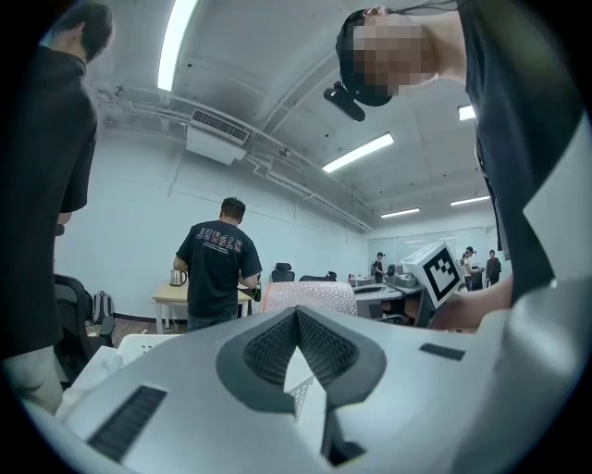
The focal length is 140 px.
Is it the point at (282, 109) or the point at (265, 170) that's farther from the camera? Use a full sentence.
For the point at (282, 109) versus the point at (265, 170), the deeper object is the point at (265, 170).
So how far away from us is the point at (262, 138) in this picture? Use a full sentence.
The point at (262, 138) lies at roughly 2.45 meters from the camera.
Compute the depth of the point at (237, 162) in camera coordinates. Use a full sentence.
The photo places the point at (237, 162) at a depth of 2.76 meters.
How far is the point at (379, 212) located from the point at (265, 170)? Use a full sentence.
Measured in 3D, the distance from the point at (379, 212) to the point at (265, 170) is 5.08 meters.
